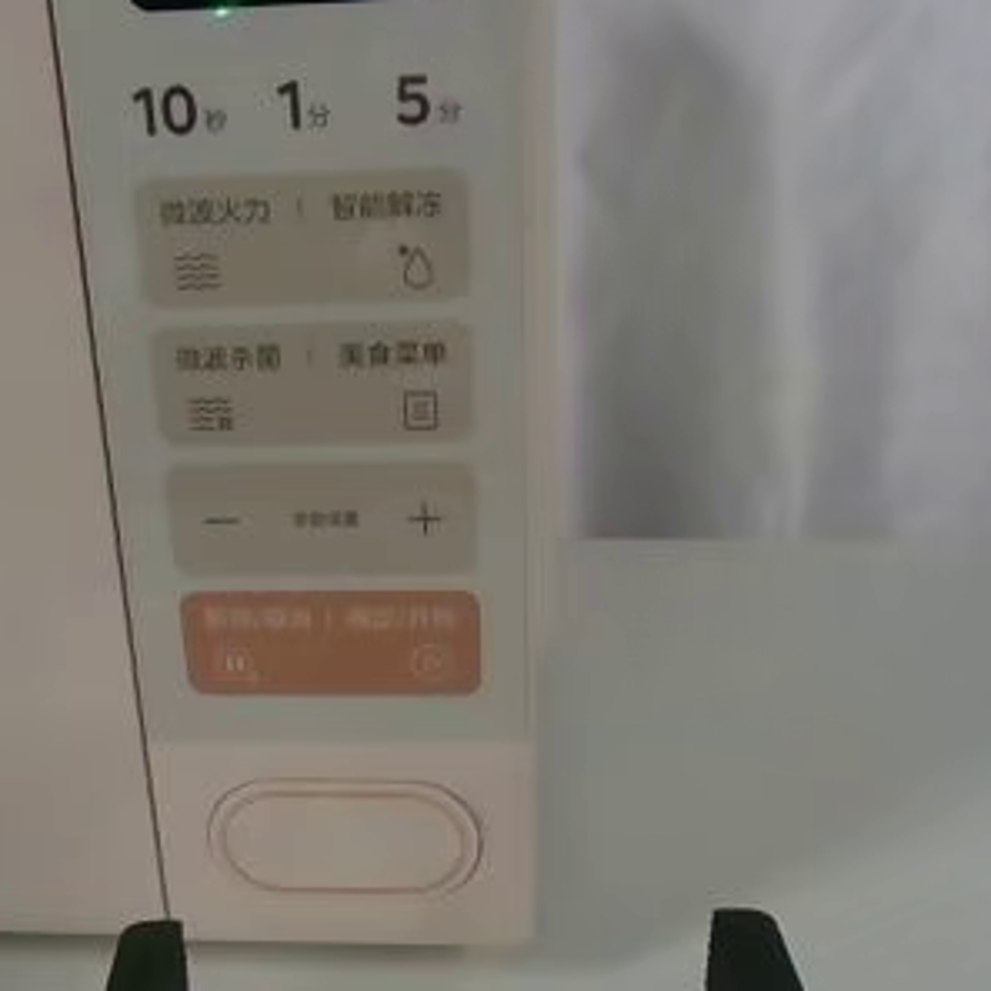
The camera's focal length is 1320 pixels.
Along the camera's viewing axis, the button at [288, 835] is 27.9 cm out.
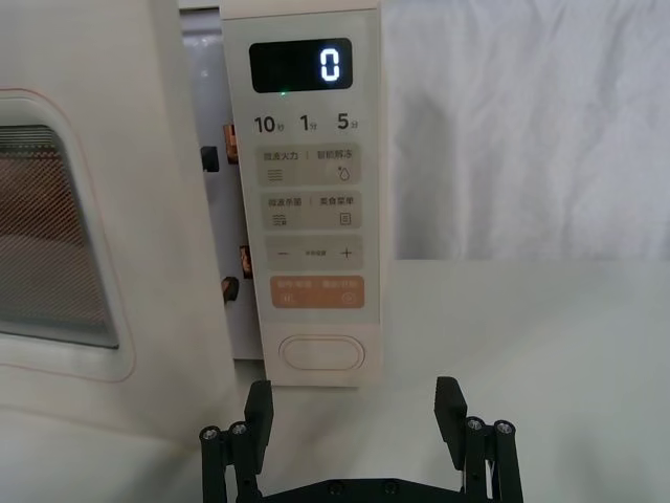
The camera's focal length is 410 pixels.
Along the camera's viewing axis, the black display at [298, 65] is 21.0 cm out.
